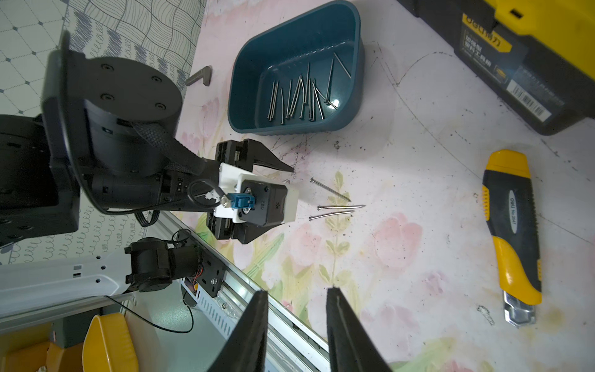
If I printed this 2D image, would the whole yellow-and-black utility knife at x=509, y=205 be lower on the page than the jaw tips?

No.

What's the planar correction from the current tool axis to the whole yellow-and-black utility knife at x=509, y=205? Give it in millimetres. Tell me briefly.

Move 205 millimetres right and 21 millimetres down.

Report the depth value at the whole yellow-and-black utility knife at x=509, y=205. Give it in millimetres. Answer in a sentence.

The camera is separated from the whole yellow-and-black utility knife by 200 millimetres.

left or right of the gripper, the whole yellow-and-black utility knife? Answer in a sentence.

To grasp the whole yellow-and-black utility knife, the jaws have to slide right.

